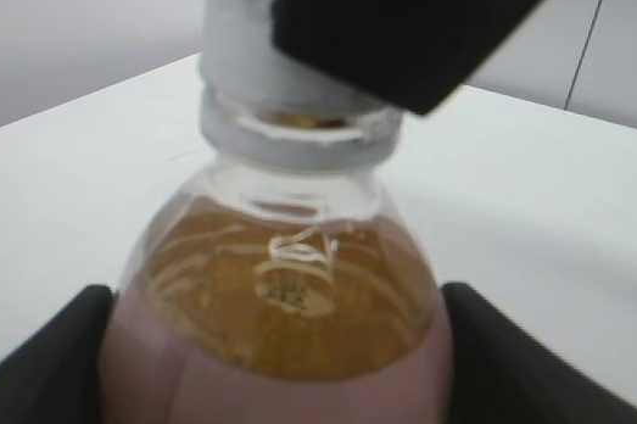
> How big is the gap between the gripper tips and the bottle?
~3.5 cm
